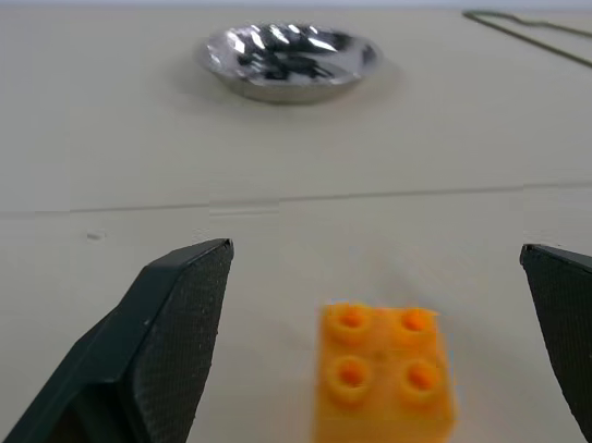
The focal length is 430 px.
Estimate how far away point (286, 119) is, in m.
0.306
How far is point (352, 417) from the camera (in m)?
0.106
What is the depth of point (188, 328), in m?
0.073
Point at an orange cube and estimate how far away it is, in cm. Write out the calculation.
Pixel: (382, 404)
Edge pixels: (317, 392), (454, 402)
Span in pixels = sqrt((454 - 317)^2 + (402 - 392)^2) = 137 px
Physical span: about 3.5 cm
Distance = focal length * physical span / span in pixels = 430 * 3.5 / 137 = 11.0 cm
